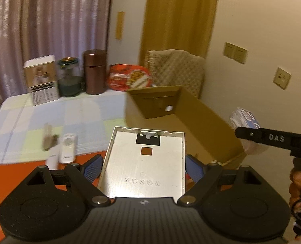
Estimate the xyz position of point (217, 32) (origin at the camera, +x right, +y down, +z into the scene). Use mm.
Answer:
(455, -596, 809)

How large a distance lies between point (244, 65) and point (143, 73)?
1.946 feet

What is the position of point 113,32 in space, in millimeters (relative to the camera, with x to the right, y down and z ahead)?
(-311, -776, 1101)

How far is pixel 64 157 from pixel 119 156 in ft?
0.929

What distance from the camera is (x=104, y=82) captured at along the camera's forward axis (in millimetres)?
668

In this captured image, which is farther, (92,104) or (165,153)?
(92,104)

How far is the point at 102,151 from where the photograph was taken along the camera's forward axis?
1.352 ft

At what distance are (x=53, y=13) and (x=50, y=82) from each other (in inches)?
40.76

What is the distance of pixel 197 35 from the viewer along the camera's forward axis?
0.815 metres

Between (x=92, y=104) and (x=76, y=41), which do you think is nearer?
(x=92, y=104)

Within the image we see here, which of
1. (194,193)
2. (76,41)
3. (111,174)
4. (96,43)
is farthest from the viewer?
(96,43)

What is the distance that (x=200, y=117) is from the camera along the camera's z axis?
478 mm

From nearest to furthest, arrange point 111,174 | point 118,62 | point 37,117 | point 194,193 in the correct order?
point 194,193 < point 111,174 < point 37,117 < point 118,62

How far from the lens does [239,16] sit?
2.023 feet

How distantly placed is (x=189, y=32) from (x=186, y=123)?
0.610 m

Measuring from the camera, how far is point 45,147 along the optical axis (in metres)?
0.360

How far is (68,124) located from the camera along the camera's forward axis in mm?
474

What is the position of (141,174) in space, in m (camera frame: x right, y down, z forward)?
(-0.009, 0.052, 0.144)

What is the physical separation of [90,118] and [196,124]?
0.377 metres

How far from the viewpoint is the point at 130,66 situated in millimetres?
661

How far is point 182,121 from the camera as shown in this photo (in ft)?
1.869

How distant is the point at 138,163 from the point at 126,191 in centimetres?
3.2
